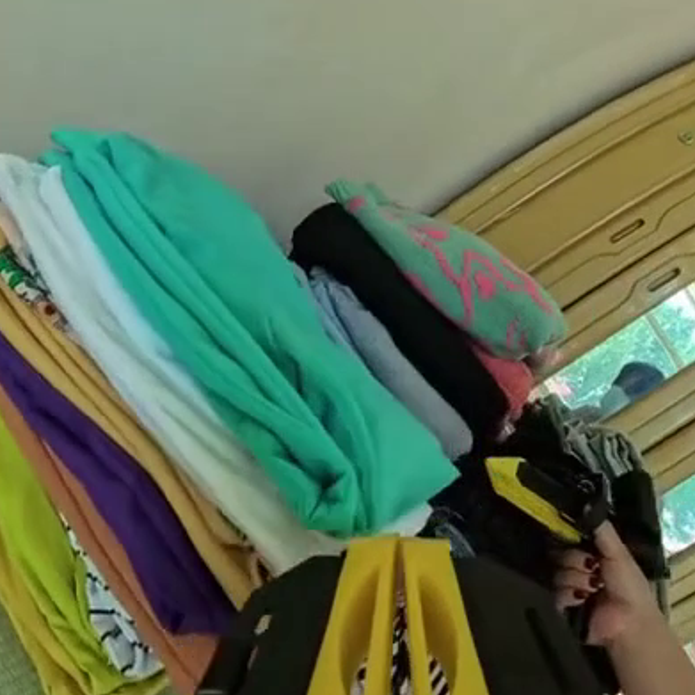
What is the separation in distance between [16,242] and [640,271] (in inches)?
45.55

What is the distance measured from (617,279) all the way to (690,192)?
12.02 inches

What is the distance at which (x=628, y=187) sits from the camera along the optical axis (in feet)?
3.581

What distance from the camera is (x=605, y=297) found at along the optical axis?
42.15 inches

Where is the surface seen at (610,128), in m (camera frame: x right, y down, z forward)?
(0.605, -0.592, 1.133)

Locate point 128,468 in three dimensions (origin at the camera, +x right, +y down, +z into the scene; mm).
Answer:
(-107, 52, 229)

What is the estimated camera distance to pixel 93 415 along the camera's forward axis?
0.235 m

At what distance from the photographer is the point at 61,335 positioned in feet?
0.813

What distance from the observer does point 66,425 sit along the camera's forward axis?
0.239 m

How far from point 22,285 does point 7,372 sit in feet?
0.157

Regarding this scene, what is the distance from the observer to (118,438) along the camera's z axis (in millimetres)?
231

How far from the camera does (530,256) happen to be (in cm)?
113.7

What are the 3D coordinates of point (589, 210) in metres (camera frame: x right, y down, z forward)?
(0.538, -0.355, 1.113)

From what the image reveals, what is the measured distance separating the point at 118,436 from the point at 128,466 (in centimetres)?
1.6

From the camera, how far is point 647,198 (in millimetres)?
1074

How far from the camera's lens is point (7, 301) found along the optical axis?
0.258 meters
